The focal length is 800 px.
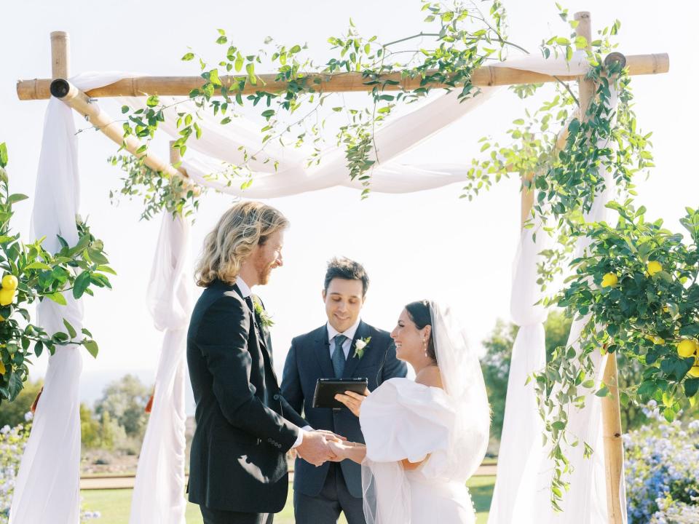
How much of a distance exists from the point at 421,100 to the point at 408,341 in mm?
1523

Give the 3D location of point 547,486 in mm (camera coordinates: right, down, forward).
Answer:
(987, 1121, 3982)

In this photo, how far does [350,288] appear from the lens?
4.39m

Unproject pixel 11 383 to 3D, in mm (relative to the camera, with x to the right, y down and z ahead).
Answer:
(-1411, 509, 3328)

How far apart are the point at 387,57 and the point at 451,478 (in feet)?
6.55

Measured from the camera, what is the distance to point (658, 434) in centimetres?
1037

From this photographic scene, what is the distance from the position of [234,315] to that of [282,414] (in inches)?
31.4

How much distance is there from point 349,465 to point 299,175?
1747 mm

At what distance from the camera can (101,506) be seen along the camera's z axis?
8.47m

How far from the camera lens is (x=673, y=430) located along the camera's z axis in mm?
6055

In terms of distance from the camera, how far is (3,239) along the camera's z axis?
10.4ft

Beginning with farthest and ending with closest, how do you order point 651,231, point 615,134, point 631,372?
point 631,372 → point 615,134 → point 651,231

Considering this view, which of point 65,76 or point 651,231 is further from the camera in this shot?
point 65,76

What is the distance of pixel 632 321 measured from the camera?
10.4 feet

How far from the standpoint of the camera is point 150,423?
209 inches

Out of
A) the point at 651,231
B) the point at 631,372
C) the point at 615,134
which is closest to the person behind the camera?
the point at 651,231

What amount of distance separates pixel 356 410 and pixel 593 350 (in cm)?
113

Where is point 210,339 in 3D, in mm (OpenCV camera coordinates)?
(-584, 325, 3342)

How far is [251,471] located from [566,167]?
81.0 inches

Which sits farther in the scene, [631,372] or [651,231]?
[631,372]

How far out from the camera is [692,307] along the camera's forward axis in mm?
3025

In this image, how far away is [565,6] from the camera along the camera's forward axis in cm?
373

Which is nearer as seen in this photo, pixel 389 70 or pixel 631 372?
pixel 389 70
